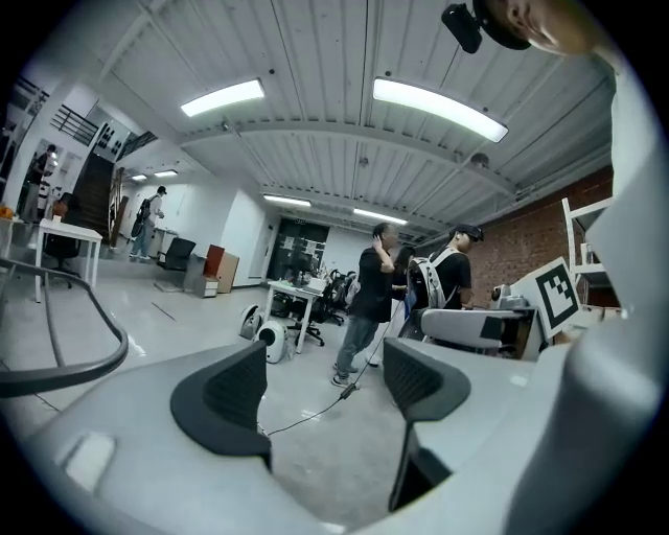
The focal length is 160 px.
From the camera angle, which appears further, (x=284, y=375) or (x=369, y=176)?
(x=369, y=176)

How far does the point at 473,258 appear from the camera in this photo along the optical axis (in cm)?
231.6

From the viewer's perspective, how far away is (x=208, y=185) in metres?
3.150

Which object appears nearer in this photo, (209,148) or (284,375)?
(284,375)

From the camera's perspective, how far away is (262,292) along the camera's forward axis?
14.942 ft

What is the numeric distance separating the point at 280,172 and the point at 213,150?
5.065 ft

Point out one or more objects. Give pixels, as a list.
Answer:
- curved rack bar [106, 344]

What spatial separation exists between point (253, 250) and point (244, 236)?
2.168 feet

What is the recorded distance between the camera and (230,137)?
182.5 cm

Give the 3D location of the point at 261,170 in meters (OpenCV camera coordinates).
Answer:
(-1.510, -2.106, 3.108)

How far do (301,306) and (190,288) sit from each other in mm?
2359

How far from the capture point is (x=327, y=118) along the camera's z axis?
1.569 m

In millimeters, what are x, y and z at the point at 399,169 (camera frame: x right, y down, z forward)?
(1143, -1519, 2195)

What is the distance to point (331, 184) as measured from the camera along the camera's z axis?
319.8 centimetres

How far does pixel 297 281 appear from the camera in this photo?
2.069 metres

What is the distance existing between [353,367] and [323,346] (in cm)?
55.9

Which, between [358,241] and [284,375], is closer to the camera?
[284,375]

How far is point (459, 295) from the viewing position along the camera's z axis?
0.988 metres
